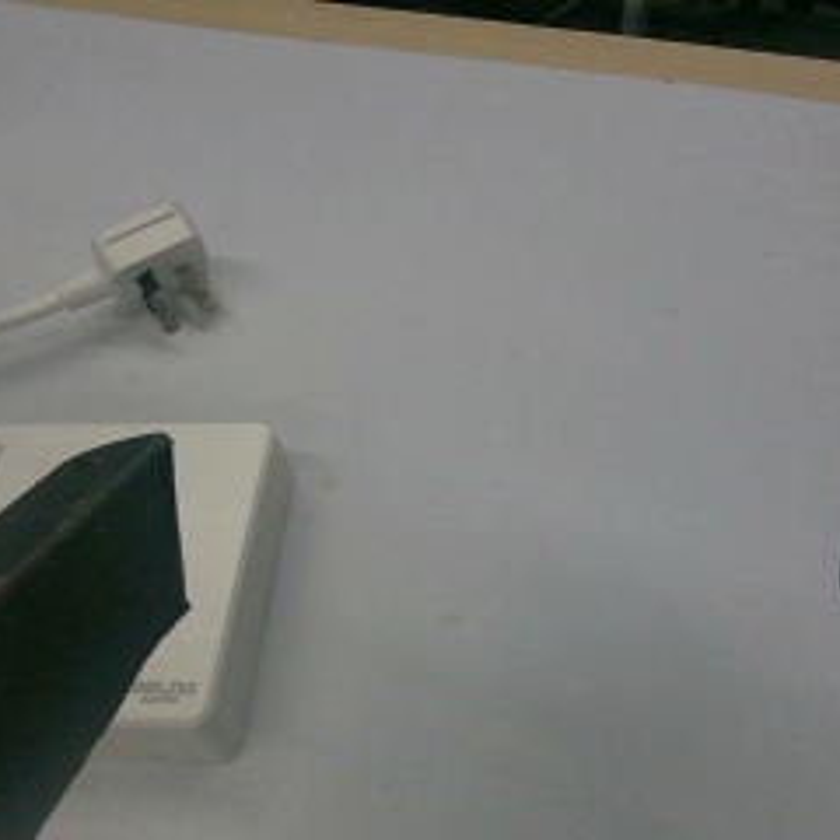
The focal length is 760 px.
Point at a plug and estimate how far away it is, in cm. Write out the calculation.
Location: (148, 250)
Opposite edges: (134, 221), (181, 315)
Apparent size = √((181 - 134)² + (315 - 221)²) = 105 px
Real size ≈ 3.8 cm
Depth = focal length × real size / apparent size = 760 × 3.8 / 105 = 27.5 cm
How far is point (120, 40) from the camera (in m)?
0.46
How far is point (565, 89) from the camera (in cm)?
38.3
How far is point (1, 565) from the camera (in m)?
0.07
